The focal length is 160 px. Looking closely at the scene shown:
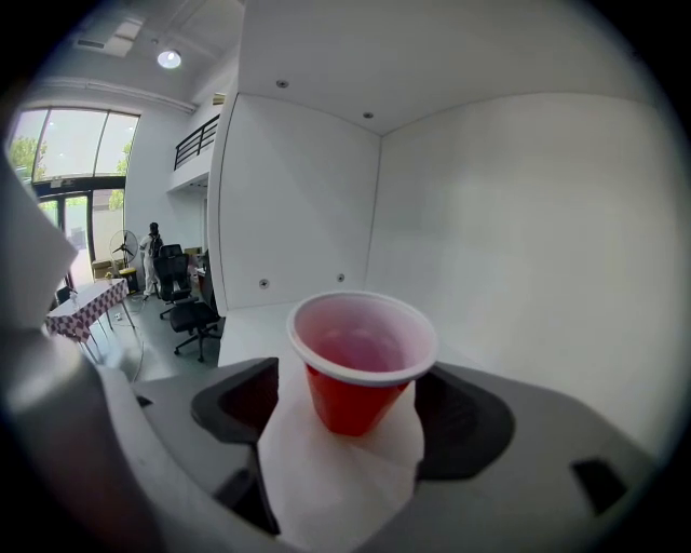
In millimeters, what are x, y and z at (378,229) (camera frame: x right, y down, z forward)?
(56, -84, 279)

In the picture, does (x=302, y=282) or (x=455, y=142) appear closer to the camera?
(x=455, y=142)

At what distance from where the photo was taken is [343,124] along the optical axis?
0.676 ft

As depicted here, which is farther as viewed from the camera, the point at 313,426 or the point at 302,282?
the point at 302,282

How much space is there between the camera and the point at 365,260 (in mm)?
307

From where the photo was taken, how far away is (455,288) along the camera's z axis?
6.78 inches

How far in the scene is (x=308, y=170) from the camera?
20.7 cm

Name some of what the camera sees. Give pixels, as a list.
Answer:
- cup (361, 361)

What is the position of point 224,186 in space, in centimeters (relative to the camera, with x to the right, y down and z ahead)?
(-15.3, -11.3, 16.0)

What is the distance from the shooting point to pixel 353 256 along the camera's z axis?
0.951 ft

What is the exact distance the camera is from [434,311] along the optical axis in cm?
19.8

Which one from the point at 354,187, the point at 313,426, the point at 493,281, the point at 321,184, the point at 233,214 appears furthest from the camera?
the point at 354,187

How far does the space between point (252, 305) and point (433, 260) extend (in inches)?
10.28

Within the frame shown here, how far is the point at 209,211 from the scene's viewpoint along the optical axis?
0.524ft

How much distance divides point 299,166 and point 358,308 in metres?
0.219

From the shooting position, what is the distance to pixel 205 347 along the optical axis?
1.547 metres

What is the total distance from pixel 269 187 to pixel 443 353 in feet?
1.001

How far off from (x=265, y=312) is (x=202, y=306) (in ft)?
7.321
